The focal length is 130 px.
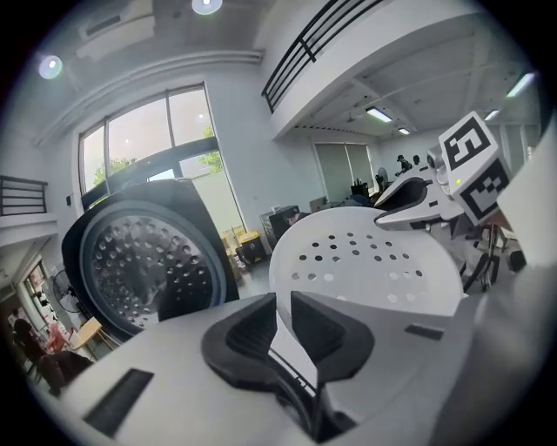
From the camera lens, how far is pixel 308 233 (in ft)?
0.55

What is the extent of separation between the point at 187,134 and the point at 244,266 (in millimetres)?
3024

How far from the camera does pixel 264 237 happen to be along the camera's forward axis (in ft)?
8.91

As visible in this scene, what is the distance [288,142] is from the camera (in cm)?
278.9

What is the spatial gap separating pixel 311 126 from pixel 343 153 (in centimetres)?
153.2

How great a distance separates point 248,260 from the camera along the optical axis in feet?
7.77

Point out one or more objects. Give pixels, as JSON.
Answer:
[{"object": "tray", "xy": [366, 260]}]

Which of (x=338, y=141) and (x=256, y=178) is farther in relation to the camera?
(x=338, y=141)

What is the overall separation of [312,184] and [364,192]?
1715 millimetres

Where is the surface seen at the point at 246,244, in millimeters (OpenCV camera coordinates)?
(-616, 342, 2327)

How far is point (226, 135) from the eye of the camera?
2.24 metres

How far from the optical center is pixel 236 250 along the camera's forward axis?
2.62 metres

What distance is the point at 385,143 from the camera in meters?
4.09

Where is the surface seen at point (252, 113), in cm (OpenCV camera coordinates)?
(-61.3, -247.4, 234.5)

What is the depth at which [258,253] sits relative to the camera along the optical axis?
8.060 ft

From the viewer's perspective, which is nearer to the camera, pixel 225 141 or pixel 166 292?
pixel 166 292

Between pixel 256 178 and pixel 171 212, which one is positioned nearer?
pixel 171 212

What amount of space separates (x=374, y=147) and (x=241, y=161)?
565.6 centimetres
